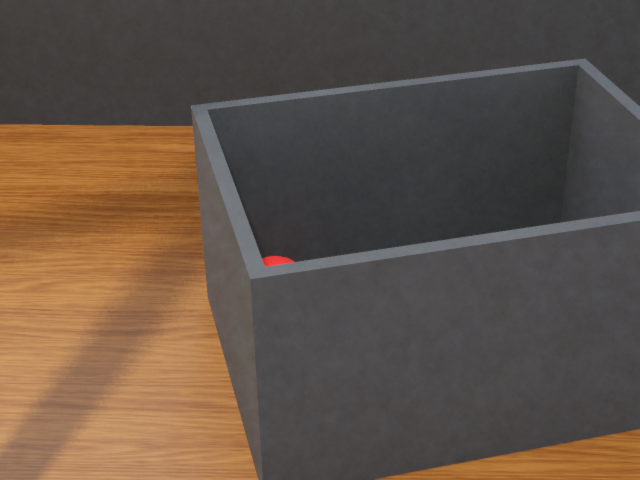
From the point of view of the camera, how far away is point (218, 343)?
110.0cm

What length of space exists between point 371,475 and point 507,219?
1.220 ft

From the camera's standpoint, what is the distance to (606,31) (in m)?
1.56

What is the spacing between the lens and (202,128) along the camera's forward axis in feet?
3.31

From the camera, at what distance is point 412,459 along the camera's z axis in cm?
93.6

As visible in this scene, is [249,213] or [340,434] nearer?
[340,434]

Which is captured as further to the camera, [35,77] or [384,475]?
[35,77]

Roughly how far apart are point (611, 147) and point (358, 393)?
37.4 centimetres

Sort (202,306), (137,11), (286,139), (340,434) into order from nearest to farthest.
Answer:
(340,434) < (286,139) < (202,306) < (137,11)

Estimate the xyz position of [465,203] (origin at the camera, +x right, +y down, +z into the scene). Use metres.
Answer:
(0.152, -0.038, 1.166)

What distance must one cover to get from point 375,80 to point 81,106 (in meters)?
0.44

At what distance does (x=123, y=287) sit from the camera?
3.888 feet

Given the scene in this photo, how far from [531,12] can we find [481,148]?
0.48 meters

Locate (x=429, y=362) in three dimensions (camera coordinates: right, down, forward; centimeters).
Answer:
(8.7, 9.7, 88.4)

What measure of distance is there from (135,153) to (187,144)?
69mm

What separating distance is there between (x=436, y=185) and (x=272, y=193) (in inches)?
6.77

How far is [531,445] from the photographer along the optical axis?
3.155 feet

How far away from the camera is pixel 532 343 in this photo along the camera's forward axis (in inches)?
35.43

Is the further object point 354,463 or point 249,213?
point 249,213

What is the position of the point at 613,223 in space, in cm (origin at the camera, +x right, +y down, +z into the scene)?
(22.5, -1.3, 85.7)

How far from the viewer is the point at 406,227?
1.16 m

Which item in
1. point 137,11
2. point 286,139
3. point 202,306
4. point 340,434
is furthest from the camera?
point 137,11

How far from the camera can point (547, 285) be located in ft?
2.86
